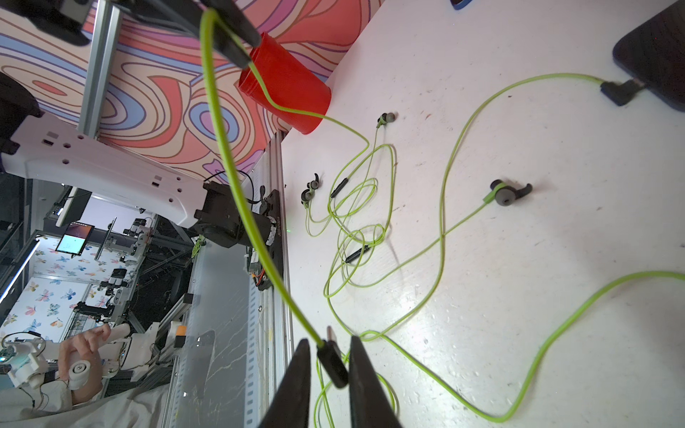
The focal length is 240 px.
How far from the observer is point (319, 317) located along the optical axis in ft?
1.049

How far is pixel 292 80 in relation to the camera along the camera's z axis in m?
0.442

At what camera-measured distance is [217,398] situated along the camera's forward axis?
1.476ft

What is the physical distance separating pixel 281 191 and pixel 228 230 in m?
0.161

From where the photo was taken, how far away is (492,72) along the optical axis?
0.799ft

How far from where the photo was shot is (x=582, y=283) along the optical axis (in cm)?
15.2

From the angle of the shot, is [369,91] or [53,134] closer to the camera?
[53,134]

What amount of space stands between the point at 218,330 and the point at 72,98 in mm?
573

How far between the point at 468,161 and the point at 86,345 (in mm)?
1239

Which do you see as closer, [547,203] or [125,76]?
[547,203]

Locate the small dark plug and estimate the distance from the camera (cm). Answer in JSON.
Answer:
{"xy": [331, 364], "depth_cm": 8.1}

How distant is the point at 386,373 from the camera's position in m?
0.228

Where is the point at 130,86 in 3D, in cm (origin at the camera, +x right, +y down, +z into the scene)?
(-44.6, -26.4, 53.3)

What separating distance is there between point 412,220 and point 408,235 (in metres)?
0.016

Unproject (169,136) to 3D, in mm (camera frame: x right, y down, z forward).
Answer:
(-421, -187, 626)

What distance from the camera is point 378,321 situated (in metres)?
0.252

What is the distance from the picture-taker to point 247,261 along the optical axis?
547mm

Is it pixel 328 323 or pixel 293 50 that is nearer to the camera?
pixel 328 323
